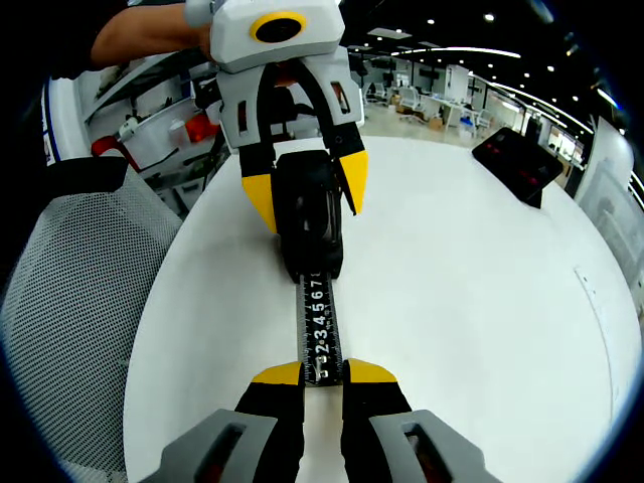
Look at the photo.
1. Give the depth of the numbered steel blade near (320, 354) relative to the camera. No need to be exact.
12 cm.
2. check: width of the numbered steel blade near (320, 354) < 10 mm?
No.
